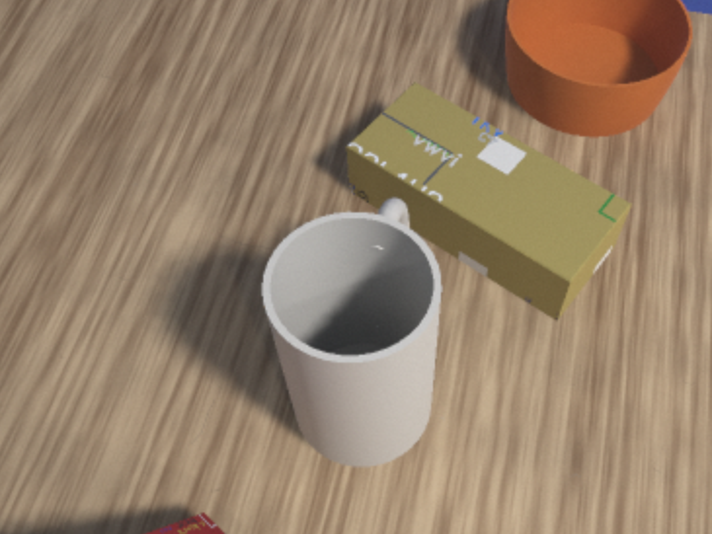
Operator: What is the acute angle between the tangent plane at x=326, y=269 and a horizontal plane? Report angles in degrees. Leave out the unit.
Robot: 90
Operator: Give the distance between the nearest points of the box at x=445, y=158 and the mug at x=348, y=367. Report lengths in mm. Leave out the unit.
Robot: 36
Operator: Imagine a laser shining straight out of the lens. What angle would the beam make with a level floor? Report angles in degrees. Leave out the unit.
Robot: 56
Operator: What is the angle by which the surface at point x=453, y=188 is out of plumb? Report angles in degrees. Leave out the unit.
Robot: 90
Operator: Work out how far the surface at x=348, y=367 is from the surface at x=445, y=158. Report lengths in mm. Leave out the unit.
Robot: 180
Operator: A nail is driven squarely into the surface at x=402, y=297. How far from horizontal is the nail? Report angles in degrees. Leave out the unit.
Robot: 0
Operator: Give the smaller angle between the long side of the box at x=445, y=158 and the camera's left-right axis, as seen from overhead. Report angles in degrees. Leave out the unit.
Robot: 39
